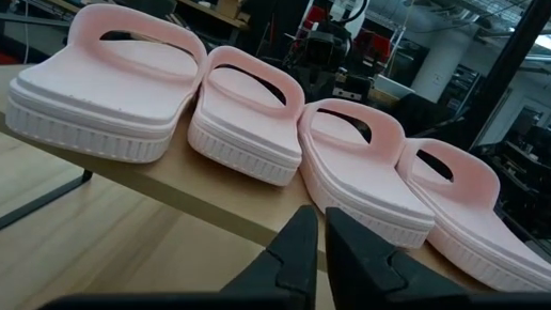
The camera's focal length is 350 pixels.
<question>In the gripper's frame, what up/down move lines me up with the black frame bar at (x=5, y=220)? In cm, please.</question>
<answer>Down by 8.6 cm.</answer>
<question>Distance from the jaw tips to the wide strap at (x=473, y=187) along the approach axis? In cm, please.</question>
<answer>21.4 cm.</answer>
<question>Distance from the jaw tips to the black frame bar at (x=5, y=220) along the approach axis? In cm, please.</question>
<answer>15.6 cm.</answer>
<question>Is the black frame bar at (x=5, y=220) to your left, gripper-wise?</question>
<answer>Yes.</answer>
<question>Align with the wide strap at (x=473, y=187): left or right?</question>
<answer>Right.</answer>
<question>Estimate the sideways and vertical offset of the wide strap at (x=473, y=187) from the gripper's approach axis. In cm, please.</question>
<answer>Right by 17.0 cm / down by 8.0 cm.</answer>
